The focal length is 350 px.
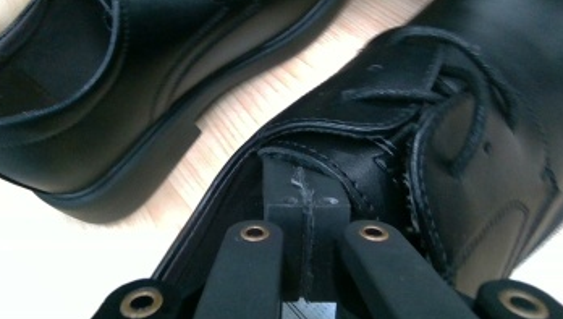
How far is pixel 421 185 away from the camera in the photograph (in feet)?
0.28

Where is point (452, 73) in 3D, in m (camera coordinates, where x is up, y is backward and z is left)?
(0.024, -0.099, -0.047)

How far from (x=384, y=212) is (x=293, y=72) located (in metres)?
0.15

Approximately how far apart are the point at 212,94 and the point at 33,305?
0.17 meters

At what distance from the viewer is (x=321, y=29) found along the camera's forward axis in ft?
0.75

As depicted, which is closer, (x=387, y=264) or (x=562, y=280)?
(x=387, y=264)

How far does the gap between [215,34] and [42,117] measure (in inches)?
3.39

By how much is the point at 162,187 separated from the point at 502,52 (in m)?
0.18

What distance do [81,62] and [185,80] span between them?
6.6 centimetres

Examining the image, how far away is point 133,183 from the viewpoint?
19.4 centimetres

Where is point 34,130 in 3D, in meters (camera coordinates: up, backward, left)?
(0.012, -0.142, 0.104)

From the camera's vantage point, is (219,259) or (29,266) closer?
(219,259)

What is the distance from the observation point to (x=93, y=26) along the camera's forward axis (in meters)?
0.19

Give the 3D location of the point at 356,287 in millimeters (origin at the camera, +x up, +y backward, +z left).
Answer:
(-25, -70, -15)

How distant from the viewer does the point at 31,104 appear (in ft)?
0.62

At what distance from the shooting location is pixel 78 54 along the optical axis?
0.19m

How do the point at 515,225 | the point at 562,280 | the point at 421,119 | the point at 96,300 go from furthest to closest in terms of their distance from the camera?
the point at 96,300
the point at 562,280
the point at 515,225
the point at 421,119

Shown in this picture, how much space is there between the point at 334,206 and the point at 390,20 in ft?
0.60

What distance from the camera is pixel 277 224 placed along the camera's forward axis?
0.267ft

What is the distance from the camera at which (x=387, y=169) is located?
0.293ft

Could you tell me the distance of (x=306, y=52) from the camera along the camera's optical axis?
0.23m

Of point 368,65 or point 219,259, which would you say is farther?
point 368,65

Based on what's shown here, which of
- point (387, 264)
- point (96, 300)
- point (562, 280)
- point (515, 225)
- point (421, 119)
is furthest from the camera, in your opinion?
point (96, 300)
